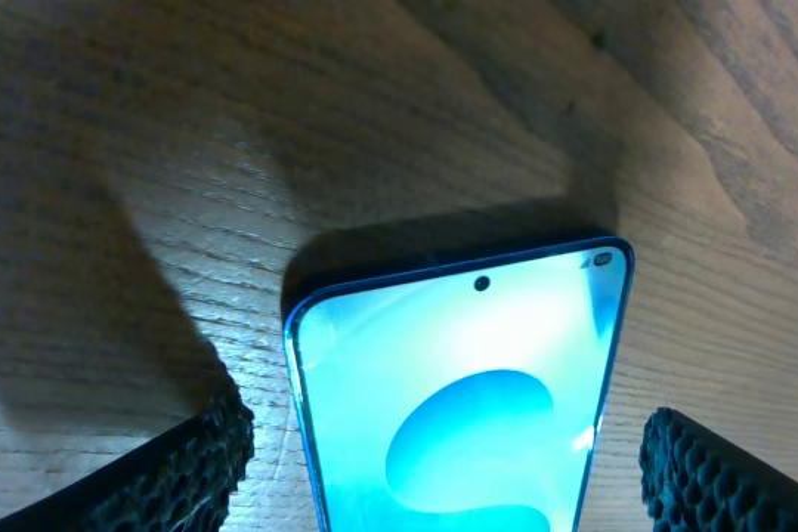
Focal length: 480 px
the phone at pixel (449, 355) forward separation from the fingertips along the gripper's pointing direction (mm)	11
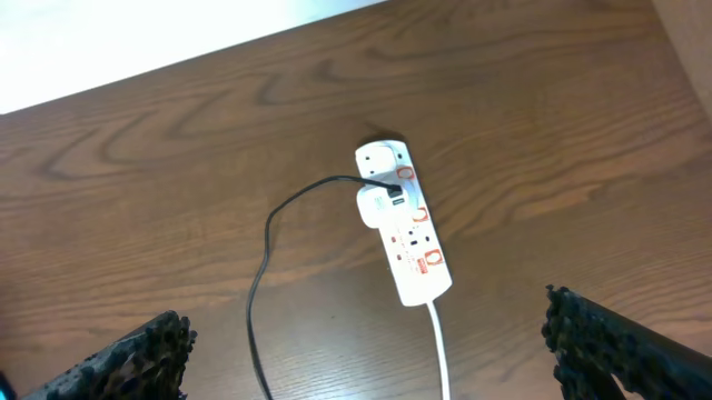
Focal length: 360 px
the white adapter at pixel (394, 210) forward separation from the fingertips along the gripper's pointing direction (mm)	302
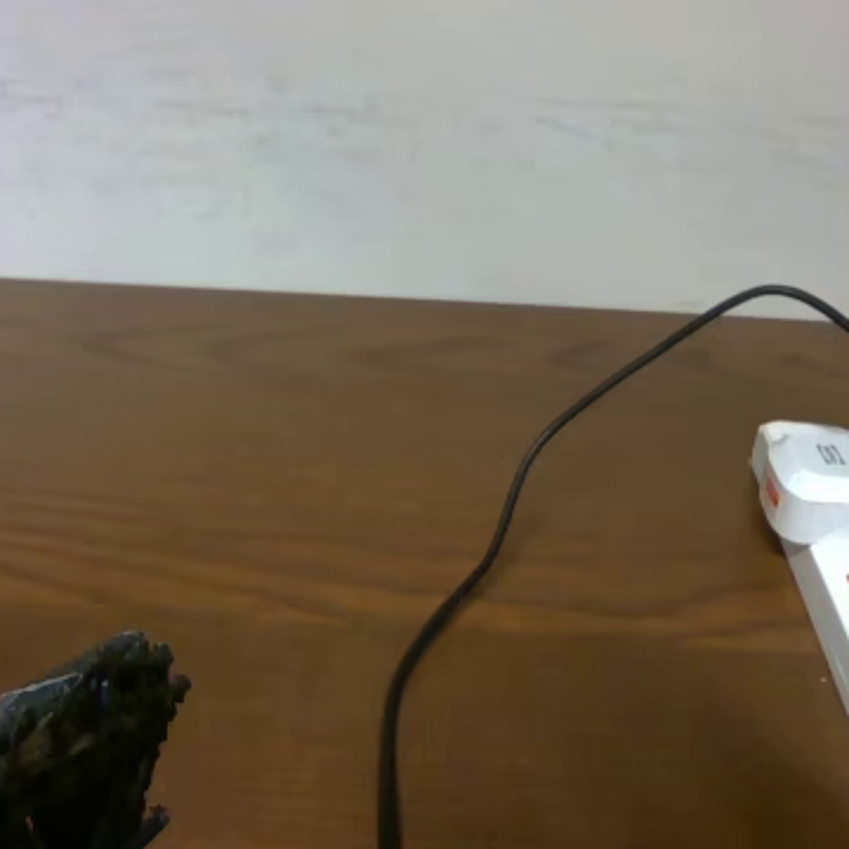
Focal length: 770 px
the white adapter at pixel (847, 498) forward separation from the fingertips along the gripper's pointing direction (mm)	217
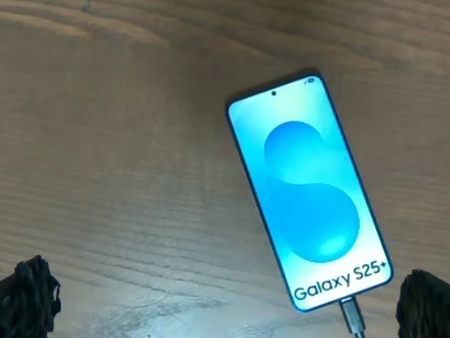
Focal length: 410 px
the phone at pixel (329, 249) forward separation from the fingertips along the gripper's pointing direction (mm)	156
